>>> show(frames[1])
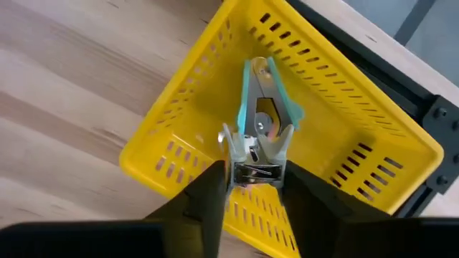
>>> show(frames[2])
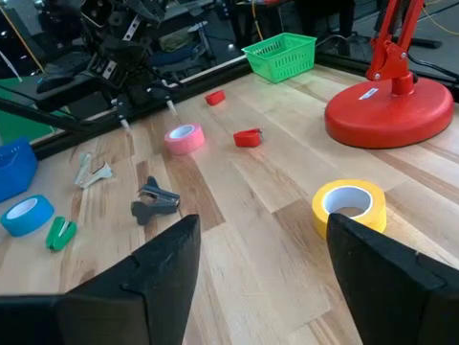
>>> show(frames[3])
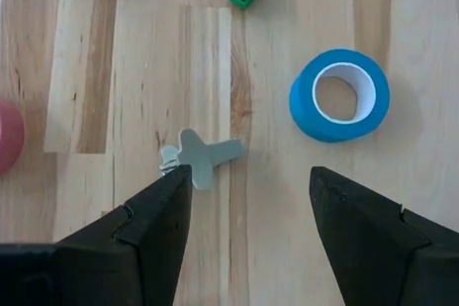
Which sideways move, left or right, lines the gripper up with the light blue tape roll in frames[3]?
right
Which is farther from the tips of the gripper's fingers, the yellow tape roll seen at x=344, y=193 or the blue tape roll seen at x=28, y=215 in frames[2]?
the blue tape roll
